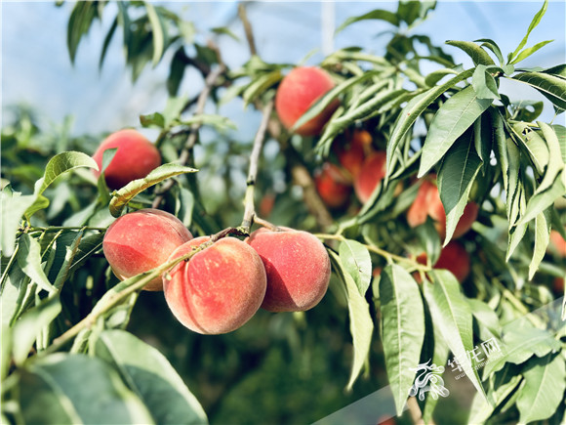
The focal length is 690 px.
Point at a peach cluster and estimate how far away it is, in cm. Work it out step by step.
Pixel: (220, 270)
Edges: (104, 250), (327, 287)
Size in the image = √((327 − 104)² + (287 − 250)²) = 226 px
Real size ≈ 16.0 cm
Distance = focal length × real size ÷ size in the image = 690 × 16.0 ÷ 226 = 48.8 cm
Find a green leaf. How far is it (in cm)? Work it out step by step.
Pixel: (400, 329)
Edges: (396, 265), (402, 411)
Size in the image = √((402 − 396)² + (411 − 265)²) = 146 px
Real size ≈ 11.2 cm
Distance = focal length × real size ÷ size in the image = 690 × 11.2 ÷ 146 = 52.9 cm
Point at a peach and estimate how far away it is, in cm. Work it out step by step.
Pixel: (216, 285)
Edges: (170, 308), (262, 263)
Size in the image = √((262 − 170)² + (308 − 263)²) = 102 px
Real size ≈ 6.9 cm
Distance = focal length × real size ÷ size in the image = 690 × 6.9 ÷ 102 = 46.7 cm
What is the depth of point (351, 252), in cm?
52.2
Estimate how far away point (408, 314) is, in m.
0.532
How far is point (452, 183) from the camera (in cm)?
48.3
